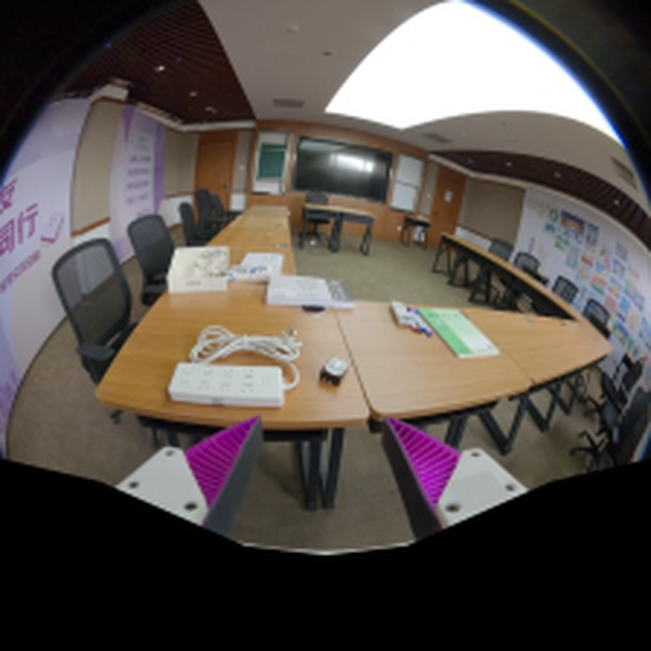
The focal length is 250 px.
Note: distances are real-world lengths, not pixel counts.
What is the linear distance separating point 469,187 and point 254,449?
26.647 feet

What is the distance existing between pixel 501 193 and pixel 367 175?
3.49 m

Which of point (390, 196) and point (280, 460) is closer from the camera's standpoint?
point (280, 460)

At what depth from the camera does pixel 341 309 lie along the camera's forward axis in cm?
81.2

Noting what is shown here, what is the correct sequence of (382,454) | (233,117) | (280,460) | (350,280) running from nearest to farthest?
(280,460)
(382,454)
(350,280)
(233,117)

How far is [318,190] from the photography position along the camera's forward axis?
205.62 inches

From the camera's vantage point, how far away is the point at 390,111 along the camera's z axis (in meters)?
2.79

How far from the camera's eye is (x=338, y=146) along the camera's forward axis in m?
4.72

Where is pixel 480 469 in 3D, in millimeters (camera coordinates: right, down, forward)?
(64, 60, 77)

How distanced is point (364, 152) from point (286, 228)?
14.957ft

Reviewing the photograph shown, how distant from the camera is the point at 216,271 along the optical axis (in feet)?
2.62

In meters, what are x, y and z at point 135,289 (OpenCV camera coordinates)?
(-2.175, -0.404, 2.269)

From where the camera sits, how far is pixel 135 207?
9.013ft

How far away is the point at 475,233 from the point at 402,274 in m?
3.92

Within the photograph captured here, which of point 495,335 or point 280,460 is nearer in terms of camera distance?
point 495,335

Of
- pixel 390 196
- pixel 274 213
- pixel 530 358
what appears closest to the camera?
pixel 530 358

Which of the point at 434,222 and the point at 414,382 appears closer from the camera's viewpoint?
the point at 414,382

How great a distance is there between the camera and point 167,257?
144.2cm

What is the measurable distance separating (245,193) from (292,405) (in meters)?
5.83

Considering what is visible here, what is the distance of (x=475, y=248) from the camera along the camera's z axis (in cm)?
335.8

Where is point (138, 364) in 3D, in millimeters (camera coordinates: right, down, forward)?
(-424, 91, 452)

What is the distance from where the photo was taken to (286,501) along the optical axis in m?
0.88

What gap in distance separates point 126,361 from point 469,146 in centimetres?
558.3
